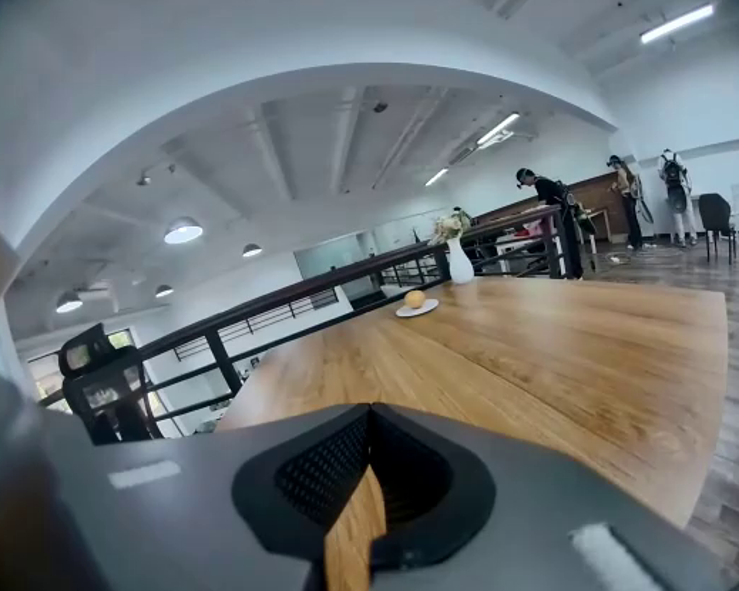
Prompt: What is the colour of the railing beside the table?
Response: Dark brown or black.

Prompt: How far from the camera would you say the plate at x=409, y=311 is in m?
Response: 0.76 metres.

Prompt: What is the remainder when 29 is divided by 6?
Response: The remainder is 5.

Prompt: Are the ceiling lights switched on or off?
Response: At least some of the ceiling lights are switched on.

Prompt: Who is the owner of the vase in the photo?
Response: The photo does not indicate who owns the vase.

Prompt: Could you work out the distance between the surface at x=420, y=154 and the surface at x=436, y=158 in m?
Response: 0.66 metres.

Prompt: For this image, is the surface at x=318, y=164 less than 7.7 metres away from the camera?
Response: Yes.

